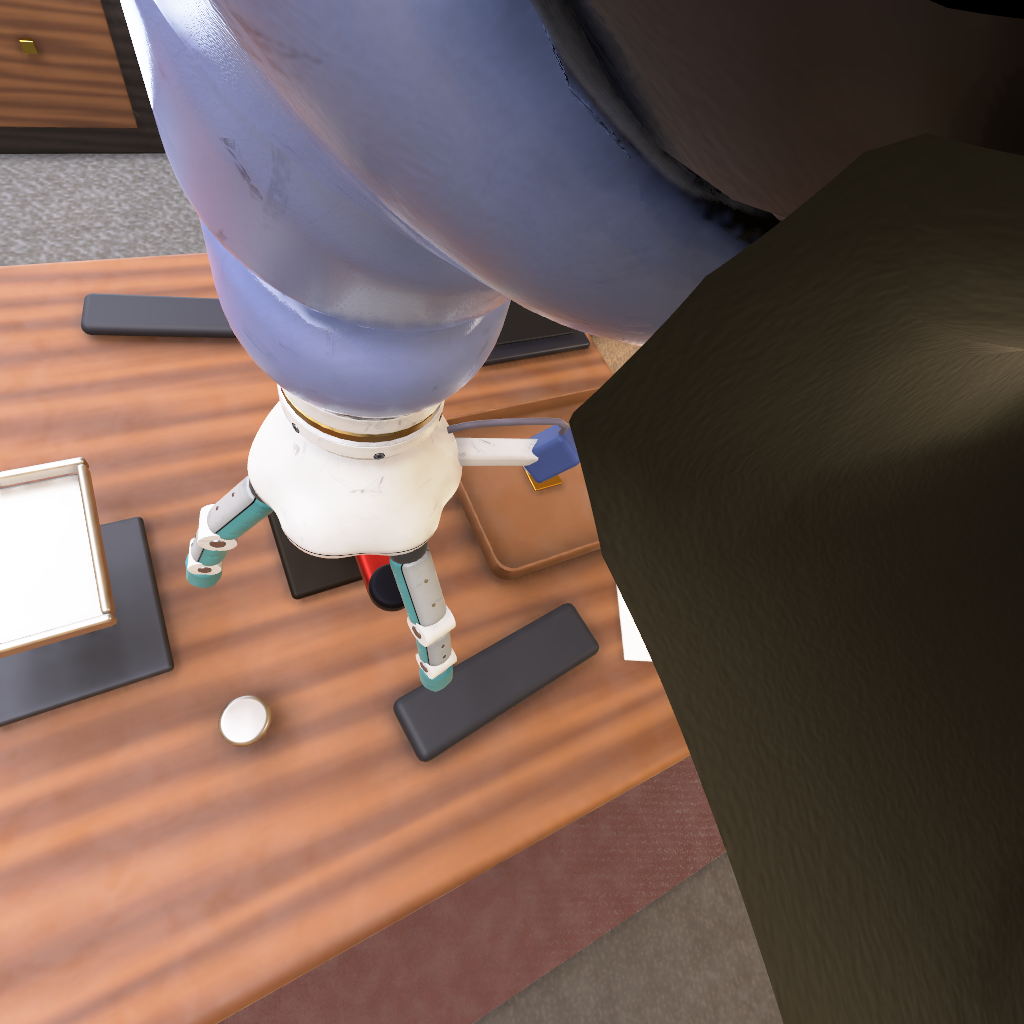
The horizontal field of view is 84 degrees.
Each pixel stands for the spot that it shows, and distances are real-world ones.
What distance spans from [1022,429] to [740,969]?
1.47 meters

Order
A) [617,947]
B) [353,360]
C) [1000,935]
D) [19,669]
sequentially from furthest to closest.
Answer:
[617,947], [19,669], [353,360], [1000,935]

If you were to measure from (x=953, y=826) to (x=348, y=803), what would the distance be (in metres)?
0.47

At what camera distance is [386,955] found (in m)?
0.99

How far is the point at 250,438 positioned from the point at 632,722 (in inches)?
17.72

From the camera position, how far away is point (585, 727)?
505 mm

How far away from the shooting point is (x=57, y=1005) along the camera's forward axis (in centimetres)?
34.5

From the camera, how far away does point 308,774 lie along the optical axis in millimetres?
435

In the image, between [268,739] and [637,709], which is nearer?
[268,739]

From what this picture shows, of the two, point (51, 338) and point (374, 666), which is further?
point (51, 338)

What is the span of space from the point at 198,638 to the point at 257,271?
0.42 meters

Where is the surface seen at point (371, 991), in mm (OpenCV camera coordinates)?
(-237, 808, 962)

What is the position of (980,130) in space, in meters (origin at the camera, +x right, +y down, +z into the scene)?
(0.013, -0.010, 0.015)

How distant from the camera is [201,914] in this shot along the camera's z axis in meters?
0.38

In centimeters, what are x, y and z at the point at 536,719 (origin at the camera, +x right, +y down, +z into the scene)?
(2.1, 18.1, 49.8)

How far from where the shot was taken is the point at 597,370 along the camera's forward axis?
0.72 metres

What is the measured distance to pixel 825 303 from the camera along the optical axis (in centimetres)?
2.1

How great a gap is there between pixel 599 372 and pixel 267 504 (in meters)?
0.55

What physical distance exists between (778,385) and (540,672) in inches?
19.56

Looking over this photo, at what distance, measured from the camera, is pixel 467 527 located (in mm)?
570

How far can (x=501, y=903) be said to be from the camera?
106.9 centimetres

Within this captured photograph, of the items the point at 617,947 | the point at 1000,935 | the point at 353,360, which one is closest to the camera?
the point at 1000,935

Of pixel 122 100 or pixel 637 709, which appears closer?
pixel 637 709
